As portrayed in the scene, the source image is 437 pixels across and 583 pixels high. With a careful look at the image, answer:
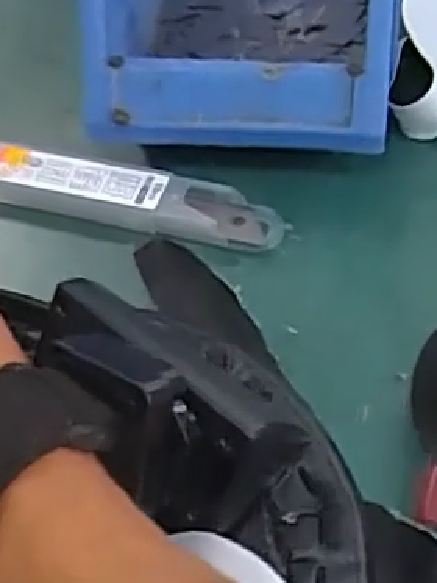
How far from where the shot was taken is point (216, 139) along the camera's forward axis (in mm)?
351

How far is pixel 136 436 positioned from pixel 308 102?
0.596 feet

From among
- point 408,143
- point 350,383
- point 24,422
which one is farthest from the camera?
point 408,143

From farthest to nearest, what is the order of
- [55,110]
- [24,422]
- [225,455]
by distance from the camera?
[55,110]
[225,455]
[24,422]

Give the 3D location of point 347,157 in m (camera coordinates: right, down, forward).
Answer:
(0.053, -0.055, 0.364)

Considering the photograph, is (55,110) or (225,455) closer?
(225,455)

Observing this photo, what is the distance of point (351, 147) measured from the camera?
1.126ft

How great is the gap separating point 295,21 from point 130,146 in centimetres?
11.5

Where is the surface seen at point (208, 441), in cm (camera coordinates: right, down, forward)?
(-0.2, 3.4, 20.7)

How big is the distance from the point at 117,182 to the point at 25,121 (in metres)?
0.09

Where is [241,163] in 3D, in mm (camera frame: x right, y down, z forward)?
(9, -53, 369)

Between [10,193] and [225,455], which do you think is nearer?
[225,455]

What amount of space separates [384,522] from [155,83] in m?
0.19

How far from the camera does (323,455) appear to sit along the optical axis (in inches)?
9.37

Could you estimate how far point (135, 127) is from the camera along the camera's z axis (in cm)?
35.2

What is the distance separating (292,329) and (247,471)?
112mm

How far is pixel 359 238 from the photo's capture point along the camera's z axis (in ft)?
1.13

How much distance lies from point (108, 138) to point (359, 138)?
0.10m

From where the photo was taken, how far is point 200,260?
1.124ft

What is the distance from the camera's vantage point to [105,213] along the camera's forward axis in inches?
13.89

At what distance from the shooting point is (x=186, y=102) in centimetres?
34.6

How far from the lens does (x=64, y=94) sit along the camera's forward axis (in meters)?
0.42

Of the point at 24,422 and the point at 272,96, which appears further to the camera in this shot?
the point at 272,96
